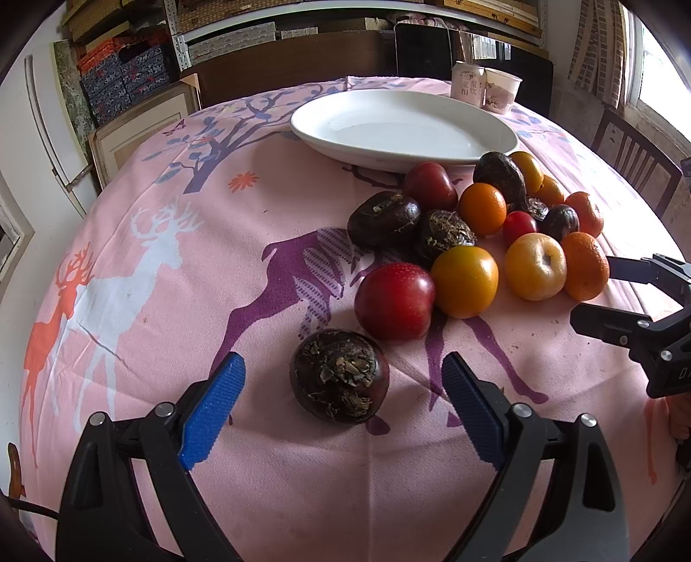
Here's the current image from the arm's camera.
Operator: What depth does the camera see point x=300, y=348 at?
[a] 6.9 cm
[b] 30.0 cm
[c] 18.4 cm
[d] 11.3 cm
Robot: [d]
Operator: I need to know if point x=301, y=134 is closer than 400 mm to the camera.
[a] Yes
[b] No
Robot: [a]
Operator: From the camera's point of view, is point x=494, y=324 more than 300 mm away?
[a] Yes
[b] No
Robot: [b]
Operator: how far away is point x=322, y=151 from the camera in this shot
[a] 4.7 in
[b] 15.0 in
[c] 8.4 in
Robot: [c]
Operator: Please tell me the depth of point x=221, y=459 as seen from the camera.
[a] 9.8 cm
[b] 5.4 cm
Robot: [a]
